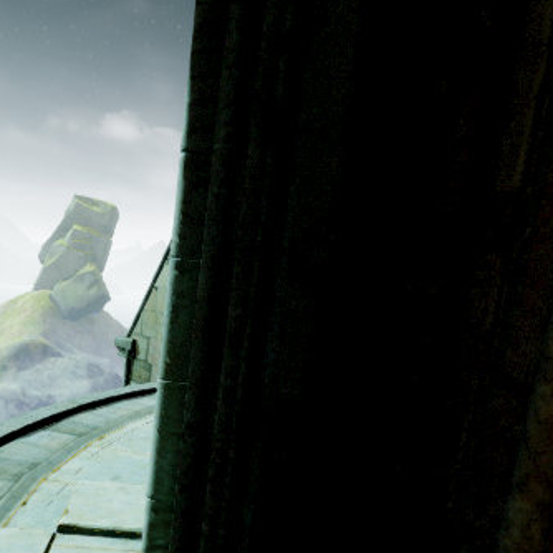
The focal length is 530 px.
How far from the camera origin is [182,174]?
8.79 feet

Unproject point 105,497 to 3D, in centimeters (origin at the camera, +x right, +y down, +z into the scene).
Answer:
(-132, 168, 367)

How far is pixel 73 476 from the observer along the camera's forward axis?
4.14 meters

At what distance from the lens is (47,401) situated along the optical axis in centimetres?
4578

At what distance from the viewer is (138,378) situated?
842 centimetres

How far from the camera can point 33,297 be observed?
6732 cm

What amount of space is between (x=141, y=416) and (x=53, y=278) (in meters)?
70.6

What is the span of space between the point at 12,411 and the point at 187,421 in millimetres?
47696

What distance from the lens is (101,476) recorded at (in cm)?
424

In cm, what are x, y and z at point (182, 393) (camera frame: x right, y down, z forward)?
(-50, 61, 267)

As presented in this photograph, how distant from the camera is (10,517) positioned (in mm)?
3263

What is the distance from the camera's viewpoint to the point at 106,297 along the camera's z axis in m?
70.6

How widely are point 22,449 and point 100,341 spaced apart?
220ft

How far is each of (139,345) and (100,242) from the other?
6930 centimetres

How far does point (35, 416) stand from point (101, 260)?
237 ft

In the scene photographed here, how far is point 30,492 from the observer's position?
145 inches

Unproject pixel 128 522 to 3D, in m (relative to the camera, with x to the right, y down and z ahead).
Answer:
(-1.04, 1.70, 3.34)
